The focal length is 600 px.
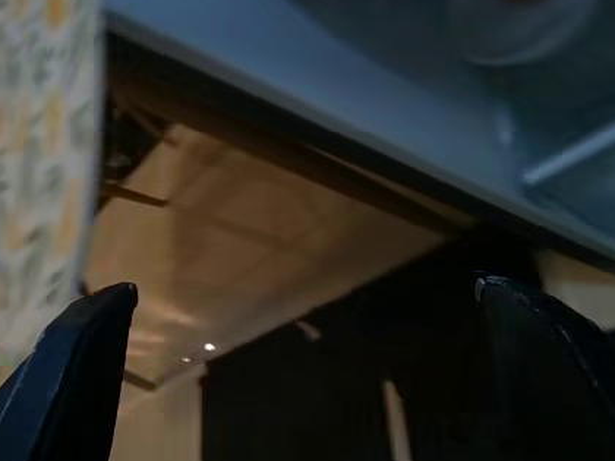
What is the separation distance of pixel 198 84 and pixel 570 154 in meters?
0.32

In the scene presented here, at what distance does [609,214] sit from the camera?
24.16 inches

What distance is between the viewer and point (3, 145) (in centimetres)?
21.4

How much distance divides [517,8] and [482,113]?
0.324 feet

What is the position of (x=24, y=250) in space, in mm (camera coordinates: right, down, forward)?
(-94, 7, 188)

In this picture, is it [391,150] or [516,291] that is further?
[391,150]

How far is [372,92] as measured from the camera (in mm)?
459

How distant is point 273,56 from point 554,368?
1.143 ft

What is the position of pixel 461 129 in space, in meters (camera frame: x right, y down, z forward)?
(0.133, -0.088, 0.519)

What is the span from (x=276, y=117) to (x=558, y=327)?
33.5 cm

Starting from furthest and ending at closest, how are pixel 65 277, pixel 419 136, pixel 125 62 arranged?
pixel 419 136, pixel 125 62, pixel 65 277

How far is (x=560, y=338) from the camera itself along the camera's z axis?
87mm

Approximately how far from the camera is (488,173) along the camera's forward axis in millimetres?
515

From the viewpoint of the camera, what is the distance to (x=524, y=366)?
97 millimetres

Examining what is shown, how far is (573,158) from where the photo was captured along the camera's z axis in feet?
1.67

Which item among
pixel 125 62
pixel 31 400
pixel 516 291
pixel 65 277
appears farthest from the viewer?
pixel 125 62

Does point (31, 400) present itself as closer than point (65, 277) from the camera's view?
Yes

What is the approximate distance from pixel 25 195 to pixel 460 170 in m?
0.37

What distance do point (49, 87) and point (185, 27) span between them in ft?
0.62

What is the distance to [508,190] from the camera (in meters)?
0.53

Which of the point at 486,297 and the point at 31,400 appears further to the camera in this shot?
the point at 486,297

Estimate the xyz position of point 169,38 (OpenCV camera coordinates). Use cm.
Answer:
(-8.4, -11.7, 34.6)

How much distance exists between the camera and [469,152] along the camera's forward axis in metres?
0.51
